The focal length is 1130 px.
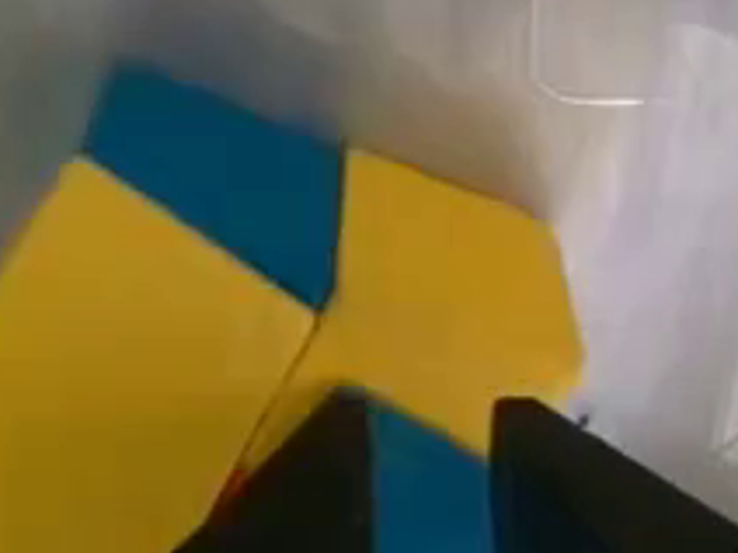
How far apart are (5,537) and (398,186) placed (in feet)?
0.21

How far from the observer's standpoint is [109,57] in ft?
0.46

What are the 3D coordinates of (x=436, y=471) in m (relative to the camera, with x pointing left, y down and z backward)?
(-0.007, 0.020, -0.116)

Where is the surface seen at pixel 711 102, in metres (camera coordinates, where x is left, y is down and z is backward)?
(-0.043, -0.022, -0.143)

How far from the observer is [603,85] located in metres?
0.14

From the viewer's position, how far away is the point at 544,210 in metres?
0.15

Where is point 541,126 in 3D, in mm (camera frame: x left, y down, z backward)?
(-22, -19, -146)

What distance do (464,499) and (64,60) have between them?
0.241 ft

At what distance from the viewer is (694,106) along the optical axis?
0.471 feet

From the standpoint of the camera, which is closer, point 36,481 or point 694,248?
point 36,481

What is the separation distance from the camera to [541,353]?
0.437 feet

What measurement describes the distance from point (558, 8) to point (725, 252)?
0.04 metres

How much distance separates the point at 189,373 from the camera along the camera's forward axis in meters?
0.11

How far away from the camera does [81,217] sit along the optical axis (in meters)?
0.12

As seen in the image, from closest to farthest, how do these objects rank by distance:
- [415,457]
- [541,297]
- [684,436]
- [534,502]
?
[534,502] < [415,457] < [541,297] < [684,436]

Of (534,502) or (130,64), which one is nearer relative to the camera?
(534,502)

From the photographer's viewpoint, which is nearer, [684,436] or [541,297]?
[541,297]

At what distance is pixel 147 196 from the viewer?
119 millimetres

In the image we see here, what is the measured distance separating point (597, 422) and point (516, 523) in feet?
0.28

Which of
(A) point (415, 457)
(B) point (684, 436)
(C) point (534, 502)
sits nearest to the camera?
(C) point (534, 502)

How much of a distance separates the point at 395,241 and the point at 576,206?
1.20 inches

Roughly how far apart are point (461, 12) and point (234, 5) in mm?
27

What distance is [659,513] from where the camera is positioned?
7.8cm
